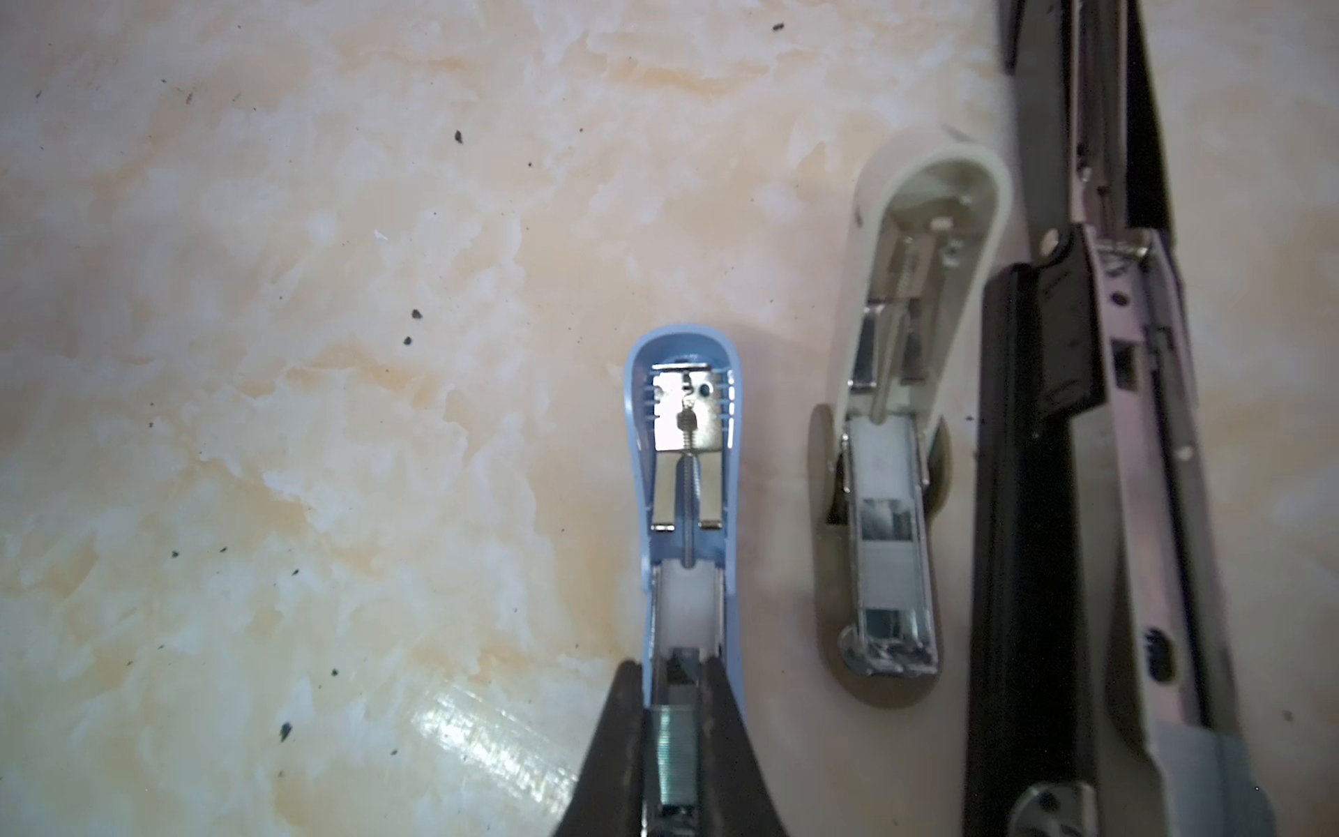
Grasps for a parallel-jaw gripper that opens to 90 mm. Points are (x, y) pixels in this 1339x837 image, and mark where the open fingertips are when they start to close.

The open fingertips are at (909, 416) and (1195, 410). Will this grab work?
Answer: No

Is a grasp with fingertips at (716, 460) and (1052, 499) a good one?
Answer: No

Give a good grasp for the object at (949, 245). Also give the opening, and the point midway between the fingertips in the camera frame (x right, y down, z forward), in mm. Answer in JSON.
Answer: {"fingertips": [[771, 485], [989, 480]], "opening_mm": 50, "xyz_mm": [51, 14, 113]}

